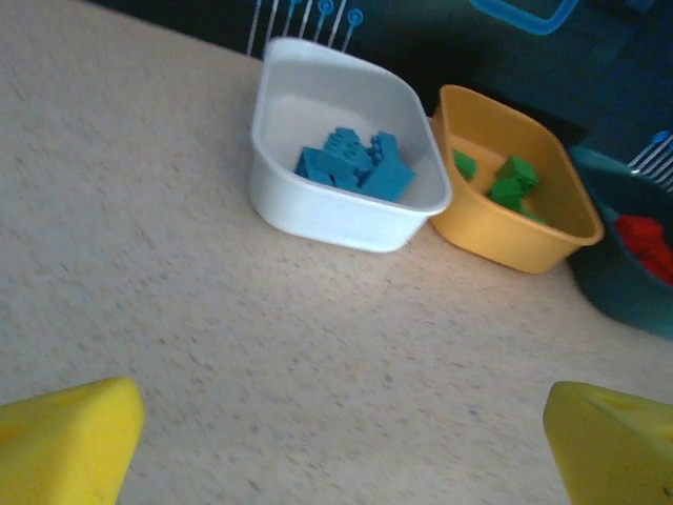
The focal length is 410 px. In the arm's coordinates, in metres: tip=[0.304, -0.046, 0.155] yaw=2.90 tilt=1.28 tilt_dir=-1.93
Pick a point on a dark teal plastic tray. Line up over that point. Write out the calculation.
Dark teal plastic tray: pixel (611, 276)
Going straight down, the gripper lands: below the image
Offset right in the image ≈ 0.311 m
Offset up in the image ≈ 0.220 m
Image right, in the arm's axes = (cos(yaw), sin(yaw)) = (cos(2.90), sin(2.90)) = (-0.971, 0.239)
Image up, in the arm's axes = (-sin(yaw), cos(yaw)) = (-0.239, -0.971)
Move = offset right · image right + offset up · image up = 0.311 · (-0.971, 0.239) + 0.220 · (-0.239, -0.971) = (-0.355, -0.139) m
New position = tip + move = (0.304, -0.046) + (-0.355, -0.139) = (-0.051, -0.185) m
Distance to move = √((-0.355)² + (-0.139)²) = 0.381 m
Lined up before moving (within 0.02 m)? 0.381 ≥ 0.02, so no
